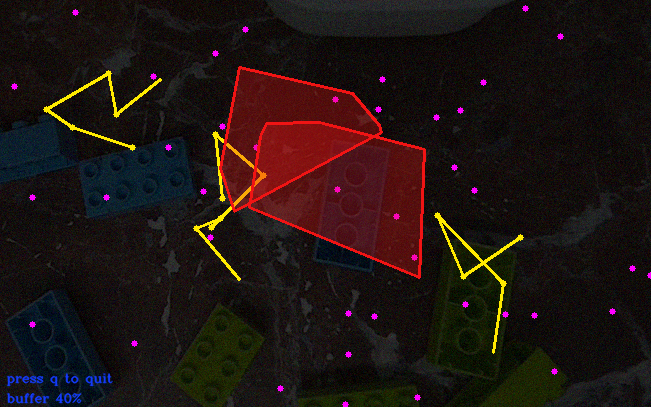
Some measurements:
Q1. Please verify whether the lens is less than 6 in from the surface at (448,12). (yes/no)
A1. No.

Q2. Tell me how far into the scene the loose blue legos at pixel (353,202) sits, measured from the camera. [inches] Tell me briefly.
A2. 12.3 in or so.

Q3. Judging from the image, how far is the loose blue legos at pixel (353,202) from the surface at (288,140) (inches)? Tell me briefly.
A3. Looks like 2.1 in.

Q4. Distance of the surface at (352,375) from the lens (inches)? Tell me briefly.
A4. Somewhere near 12.5 in.

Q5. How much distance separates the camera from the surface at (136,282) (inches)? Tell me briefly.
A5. 12.3 in, roughly.

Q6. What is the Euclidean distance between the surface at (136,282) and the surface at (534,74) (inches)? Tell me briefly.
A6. I'd say 10.3 in.

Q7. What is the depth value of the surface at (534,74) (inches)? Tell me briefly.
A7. 13.5 in from the camera.

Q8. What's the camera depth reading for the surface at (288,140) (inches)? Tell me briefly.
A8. 12.9 in or so.

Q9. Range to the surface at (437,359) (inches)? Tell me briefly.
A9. The surface at (437,359) sits about 11.8 in away.

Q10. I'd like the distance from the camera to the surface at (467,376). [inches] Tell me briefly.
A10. Its depth is about 12.7 in.

